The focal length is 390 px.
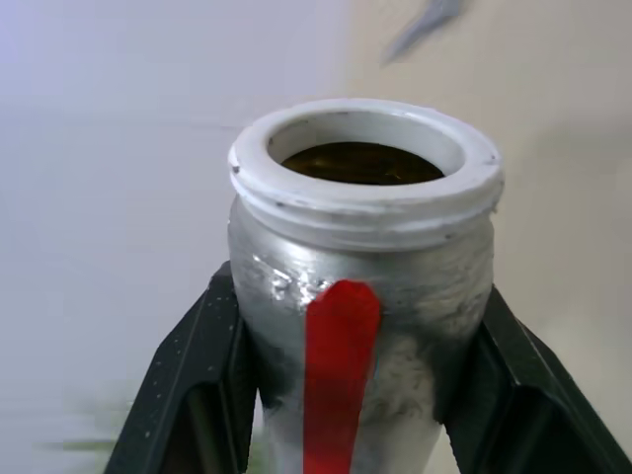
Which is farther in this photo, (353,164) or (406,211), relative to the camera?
(353,164)

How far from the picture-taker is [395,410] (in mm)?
65

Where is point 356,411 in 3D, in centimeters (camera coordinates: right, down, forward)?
(0.6, 2.8, 6.3)

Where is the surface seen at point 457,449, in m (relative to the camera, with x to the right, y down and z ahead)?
(0.027, 0.040, 0.073)

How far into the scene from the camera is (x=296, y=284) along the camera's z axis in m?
0.06

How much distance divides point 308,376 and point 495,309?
35 mm

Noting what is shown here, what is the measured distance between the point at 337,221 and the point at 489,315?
0.116 ft

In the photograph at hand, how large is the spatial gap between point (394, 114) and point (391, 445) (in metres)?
0.06

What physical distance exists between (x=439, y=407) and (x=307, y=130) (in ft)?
0.18

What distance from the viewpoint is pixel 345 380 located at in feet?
0.20

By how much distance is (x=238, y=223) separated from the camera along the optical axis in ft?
0.20

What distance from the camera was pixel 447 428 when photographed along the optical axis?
0.08 metres

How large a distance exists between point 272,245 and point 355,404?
0.03m

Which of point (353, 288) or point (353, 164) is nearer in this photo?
point (353, 288)

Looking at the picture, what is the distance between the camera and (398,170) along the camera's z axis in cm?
7.3

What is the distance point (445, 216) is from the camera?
5.3 cm

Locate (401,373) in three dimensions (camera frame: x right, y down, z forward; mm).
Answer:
(13, 21, 61)

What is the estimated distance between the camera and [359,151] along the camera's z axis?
2.86 inches

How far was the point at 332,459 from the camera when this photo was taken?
0.237 feet
